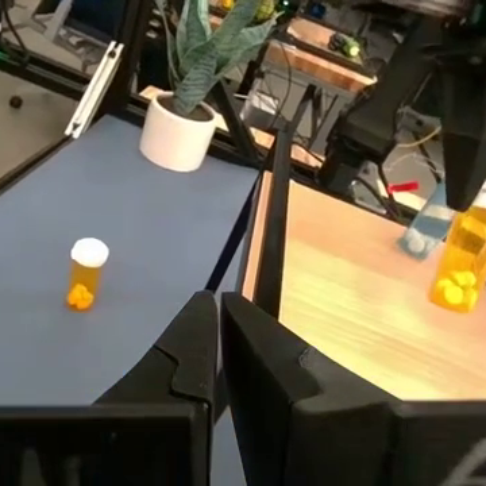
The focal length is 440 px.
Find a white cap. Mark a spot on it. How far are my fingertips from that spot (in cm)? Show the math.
Where the fingertips would meet: at (224, 316), depth ≈ 10.9 cm
White cap: at (89, 251), depth ≈ 33.5 cm
Forward = object depth - fingertip depth = 33.5 - 10.9 = 22.6 cm
Right of the fingertips ≈ -8.1 cm
Down from the fingertips ≈ -1.1 cm
Total distance = sqrt(forward^2 + right^2 + down^2) = sqrt(22.6^2 + (-8.1)^2 + (-1.1)^2) = 24.0 cm
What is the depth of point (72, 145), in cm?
56.7
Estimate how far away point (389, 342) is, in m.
0.222
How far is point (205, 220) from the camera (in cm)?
52.7
